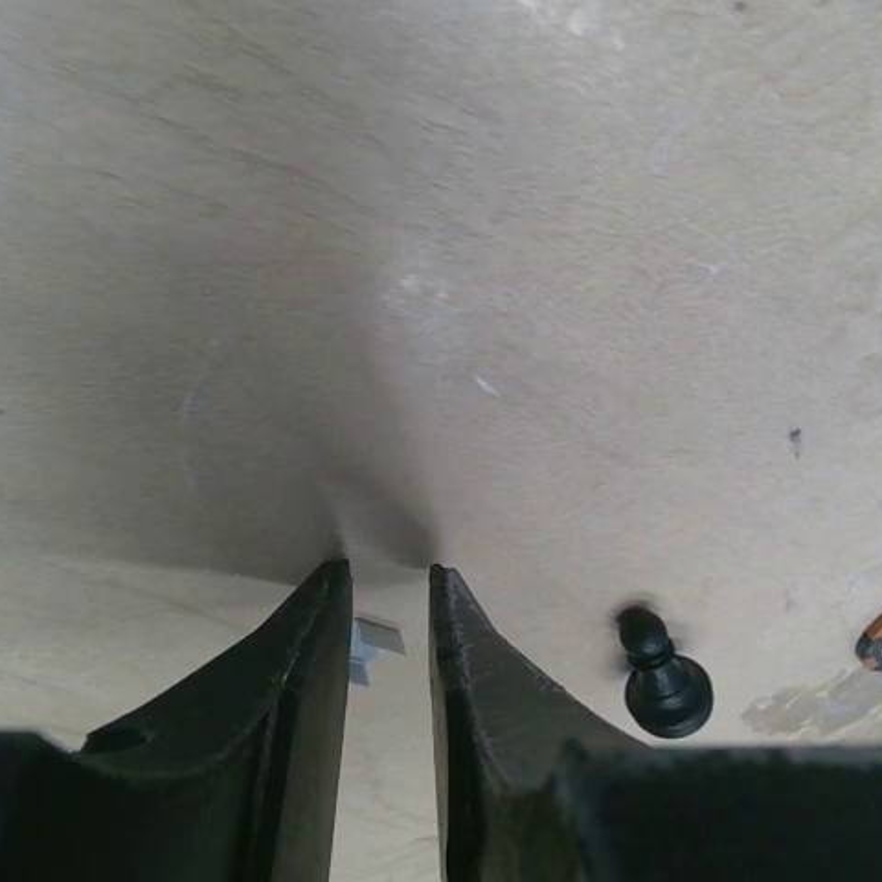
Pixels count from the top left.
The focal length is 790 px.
Prompt: The black pawn: how wide? Give it in centimetres. Answer in a sentence.
Response: It's about 2 centimetres across.

